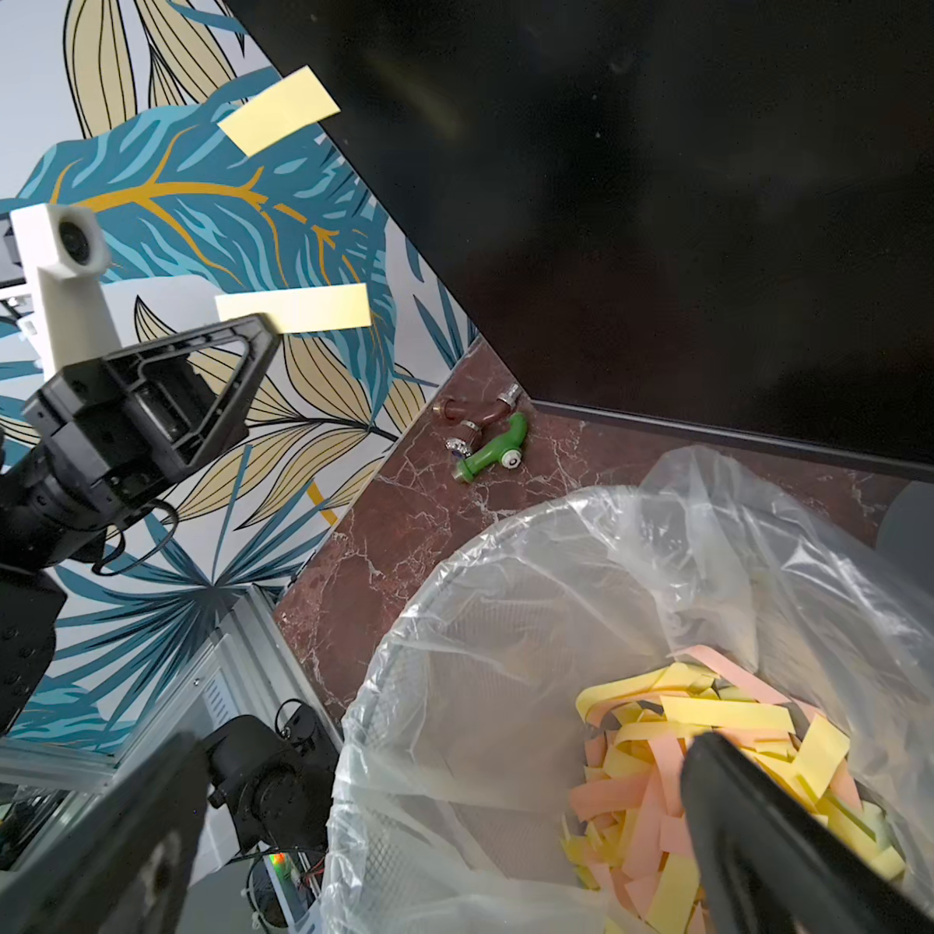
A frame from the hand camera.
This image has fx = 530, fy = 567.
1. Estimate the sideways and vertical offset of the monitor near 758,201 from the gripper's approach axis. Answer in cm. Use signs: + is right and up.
[10.1, 8.2]
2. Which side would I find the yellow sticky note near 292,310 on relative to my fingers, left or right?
left
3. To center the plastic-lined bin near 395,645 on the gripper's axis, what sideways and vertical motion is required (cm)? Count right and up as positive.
[-2.3, -9.6]
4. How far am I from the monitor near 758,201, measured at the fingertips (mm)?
181
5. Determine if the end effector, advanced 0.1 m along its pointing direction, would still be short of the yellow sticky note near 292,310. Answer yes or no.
yes
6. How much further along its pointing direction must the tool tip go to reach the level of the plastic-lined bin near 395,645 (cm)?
12.2
